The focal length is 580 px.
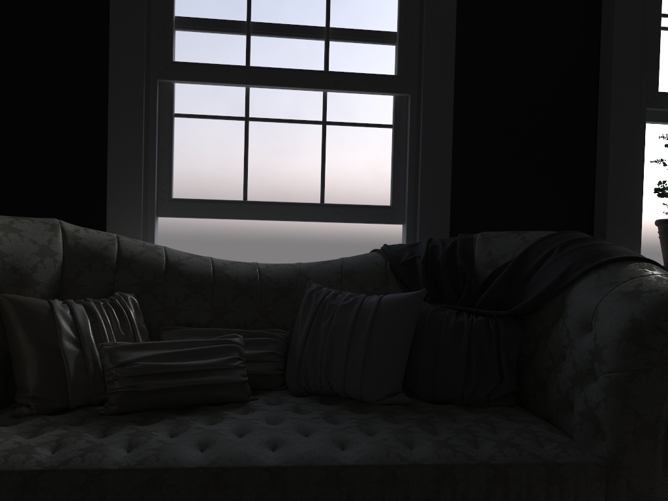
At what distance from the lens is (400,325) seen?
88.7 inches

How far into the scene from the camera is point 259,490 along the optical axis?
5.31 feet

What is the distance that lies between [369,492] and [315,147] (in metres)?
2.06

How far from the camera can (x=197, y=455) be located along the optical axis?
168 cm

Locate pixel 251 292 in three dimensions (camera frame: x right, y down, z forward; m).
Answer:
(-0.37, 0.14, 2.58)

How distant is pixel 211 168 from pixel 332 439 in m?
1.86

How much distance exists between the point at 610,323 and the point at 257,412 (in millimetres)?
1212

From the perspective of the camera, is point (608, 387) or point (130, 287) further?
point (130, 287)

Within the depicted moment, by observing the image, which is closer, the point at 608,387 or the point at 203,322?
the point at 608,387

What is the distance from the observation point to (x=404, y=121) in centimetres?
326

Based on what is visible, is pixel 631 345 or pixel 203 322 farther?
pixel 203 322

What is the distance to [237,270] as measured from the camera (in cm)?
265

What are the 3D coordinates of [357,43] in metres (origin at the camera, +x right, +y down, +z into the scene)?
(0.13, -1.21, 3.19)

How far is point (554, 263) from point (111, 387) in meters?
1.69

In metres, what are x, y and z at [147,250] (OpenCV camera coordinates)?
(-0.84, -0.05, 2.59)

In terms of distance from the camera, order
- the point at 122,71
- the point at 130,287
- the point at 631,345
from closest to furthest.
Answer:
1. the point at 631,345
2. the point at 130,287
3. the point at 122,71

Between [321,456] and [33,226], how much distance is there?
154 cm

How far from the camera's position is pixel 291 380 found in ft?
7.75

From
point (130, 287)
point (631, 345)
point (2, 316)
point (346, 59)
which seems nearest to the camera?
point (631, 345)

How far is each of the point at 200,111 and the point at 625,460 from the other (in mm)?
2565

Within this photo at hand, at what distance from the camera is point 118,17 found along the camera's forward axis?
2982 mm

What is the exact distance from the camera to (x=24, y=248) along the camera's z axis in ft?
7.35

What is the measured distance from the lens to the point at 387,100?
10.7 feet
